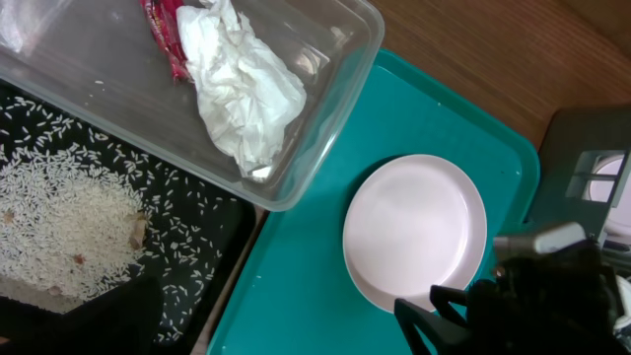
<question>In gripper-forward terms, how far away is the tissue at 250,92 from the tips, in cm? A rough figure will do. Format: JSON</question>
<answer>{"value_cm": 23}</answer>
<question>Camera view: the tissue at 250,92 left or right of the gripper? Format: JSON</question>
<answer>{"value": "left"}</answer>
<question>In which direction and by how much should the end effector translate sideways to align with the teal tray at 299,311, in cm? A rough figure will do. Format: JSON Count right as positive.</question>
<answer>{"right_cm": -2}</answer>
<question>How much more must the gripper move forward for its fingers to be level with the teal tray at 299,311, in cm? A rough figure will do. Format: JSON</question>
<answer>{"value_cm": 19}</answer>
